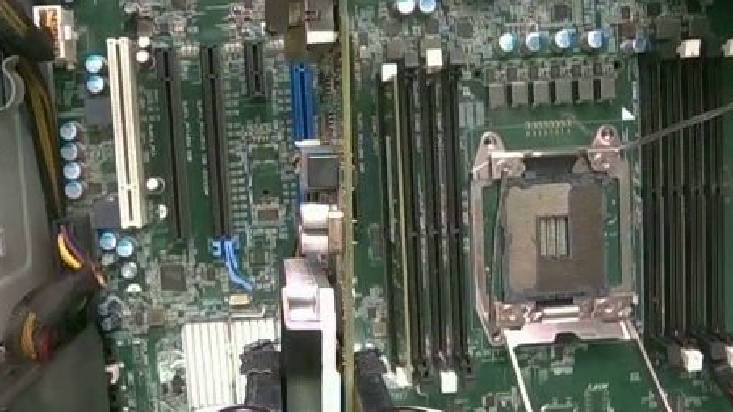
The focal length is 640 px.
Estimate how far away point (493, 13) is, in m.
0.30
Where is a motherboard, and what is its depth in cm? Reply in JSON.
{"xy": [544, 264], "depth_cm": 30.2}
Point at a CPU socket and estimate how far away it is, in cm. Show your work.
Position in the image: (552, 218)
Endpoints: (548, 150), (556, 338)
Apparent size = sqrt((556 - 548)^2 + (338 - 150)^2) = 188 px
True size ≈ 8.8 cm
Distance from the camera = focal length * true size / apparent size = 640 * 8.8 / 188 = 30.0 cm
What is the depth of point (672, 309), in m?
0.30
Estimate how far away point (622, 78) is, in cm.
29.8
